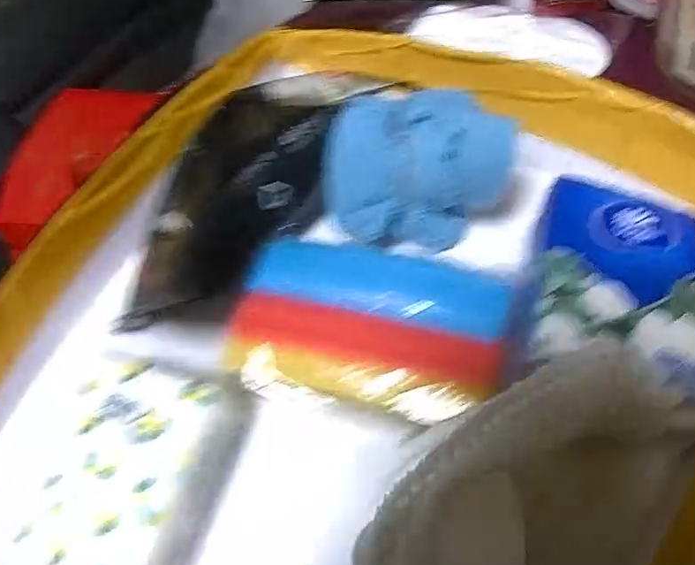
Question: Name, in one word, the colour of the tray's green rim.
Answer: Yellow

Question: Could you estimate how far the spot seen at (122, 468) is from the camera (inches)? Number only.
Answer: 5.5

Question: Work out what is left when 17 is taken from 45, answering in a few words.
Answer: 28 is left

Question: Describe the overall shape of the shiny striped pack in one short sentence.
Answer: It is roughly rectangular, like a block.

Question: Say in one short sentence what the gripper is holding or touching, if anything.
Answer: No gripper fingers can be clearly made out, so I can't tell whether it is holding anything.

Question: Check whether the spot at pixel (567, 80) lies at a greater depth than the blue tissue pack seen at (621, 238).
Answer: Yes.

